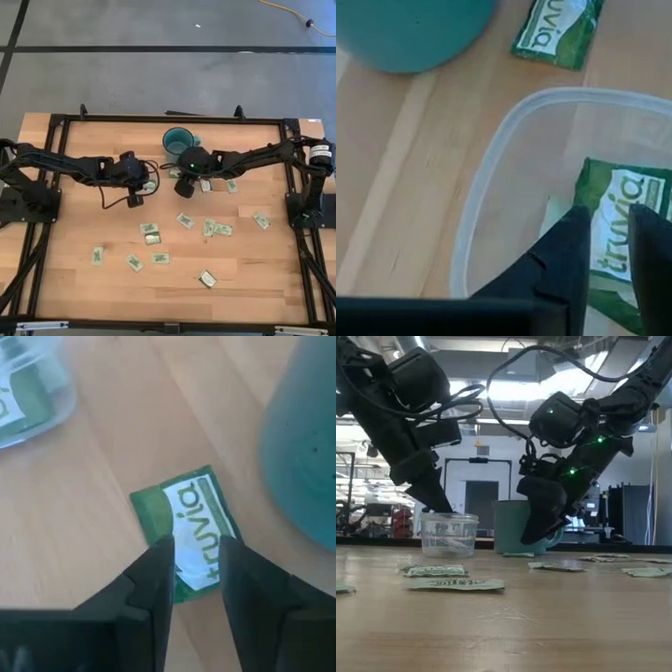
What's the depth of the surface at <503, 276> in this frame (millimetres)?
67

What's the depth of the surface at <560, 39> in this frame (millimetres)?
192

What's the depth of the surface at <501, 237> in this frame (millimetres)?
173

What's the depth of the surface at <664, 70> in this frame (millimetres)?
170

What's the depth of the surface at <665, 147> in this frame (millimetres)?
156

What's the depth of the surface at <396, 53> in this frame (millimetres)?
197

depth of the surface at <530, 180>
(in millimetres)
176

